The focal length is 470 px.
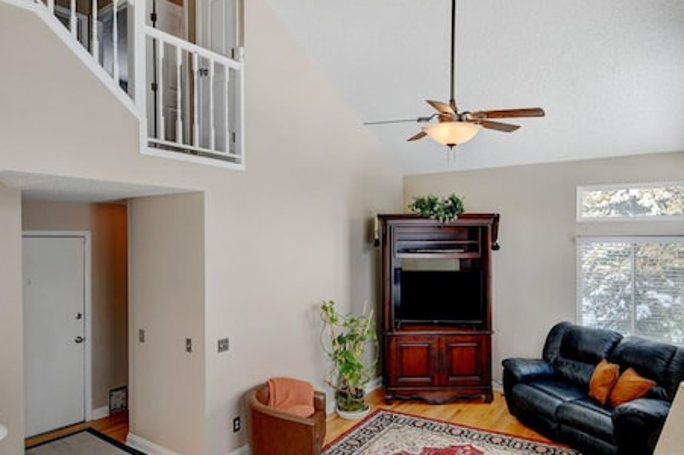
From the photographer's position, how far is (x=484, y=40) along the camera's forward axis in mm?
4172

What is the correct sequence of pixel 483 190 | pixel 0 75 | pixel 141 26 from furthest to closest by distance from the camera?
pixel 483 190 > pixel 141 26 > pixel 0 75

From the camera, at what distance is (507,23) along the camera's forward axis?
157 inches

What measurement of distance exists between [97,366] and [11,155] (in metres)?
3.41

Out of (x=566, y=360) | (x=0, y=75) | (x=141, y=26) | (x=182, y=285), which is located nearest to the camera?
(x=0, y=75)

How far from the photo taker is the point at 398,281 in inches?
221

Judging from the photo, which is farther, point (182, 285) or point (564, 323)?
point (564, 323)

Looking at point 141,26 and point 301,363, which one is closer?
point 141,26

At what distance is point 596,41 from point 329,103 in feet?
8.78

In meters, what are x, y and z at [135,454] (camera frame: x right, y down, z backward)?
(-1.91, 2.11, -4.40)

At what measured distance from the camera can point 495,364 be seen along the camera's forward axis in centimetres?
592

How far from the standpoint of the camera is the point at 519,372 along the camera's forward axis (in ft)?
16.3

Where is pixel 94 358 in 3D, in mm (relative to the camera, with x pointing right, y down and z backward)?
(-2744, 1473, -5357)

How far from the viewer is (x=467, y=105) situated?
4947mm

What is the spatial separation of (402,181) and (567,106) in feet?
8.46

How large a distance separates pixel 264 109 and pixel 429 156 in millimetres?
2533

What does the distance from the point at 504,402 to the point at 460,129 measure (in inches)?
149

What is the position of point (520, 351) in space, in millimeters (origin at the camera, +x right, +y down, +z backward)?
(2262, 1561, -5741)

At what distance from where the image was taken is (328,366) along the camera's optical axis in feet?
17.1

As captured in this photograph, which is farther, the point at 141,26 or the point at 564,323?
the point at 564,323

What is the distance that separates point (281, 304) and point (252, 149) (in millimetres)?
1506

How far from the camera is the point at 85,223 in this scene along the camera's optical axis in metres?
5.31

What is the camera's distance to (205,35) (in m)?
4.66
